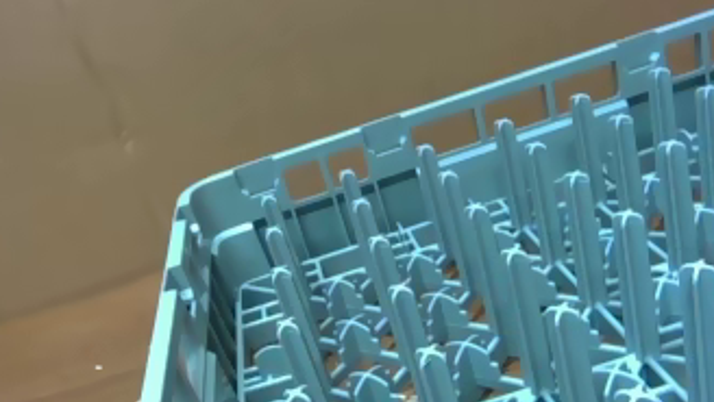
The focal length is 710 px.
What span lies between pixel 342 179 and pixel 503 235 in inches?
4.67

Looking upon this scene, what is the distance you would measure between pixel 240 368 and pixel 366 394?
0.333 feet

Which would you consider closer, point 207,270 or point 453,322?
point 453,322

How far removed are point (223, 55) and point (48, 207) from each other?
206mm

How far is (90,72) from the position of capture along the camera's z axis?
0.562m

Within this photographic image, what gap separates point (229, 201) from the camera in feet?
1.637

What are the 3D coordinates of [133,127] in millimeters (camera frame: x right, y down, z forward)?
(-187, -62, 582)

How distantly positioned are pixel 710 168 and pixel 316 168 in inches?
9.89

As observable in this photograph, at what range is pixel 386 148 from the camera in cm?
50.8

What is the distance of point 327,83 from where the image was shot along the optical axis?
1.922 ft

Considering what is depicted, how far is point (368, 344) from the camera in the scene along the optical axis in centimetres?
41.1

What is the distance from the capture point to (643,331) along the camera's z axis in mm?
338

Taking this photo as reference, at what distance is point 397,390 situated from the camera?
0.378 metres

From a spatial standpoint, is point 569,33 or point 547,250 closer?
point 547,250

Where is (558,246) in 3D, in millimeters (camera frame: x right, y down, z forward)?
(124, 29, 449)

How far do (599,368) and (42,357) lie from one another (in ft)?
1.383

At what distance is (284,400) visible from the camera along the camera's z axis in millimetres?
387

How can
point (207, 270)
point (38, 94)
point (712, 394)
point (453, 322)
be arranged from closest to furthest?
1. point (712, 394)
2. point (453, 322)
3. point (207, 270)
4. point (38, 94)

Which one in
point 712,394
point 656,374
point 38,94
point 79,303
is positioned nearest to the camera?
point 712,394

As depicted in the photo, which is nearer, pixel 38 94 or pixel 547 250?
pixel 547 250

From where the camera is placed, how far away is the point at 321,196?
513mm

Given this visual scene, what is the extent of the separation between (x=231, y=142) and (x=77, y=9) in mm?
159

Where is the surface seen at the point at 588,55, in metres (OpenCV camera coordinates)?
(0.157, -0.099, 0.500)
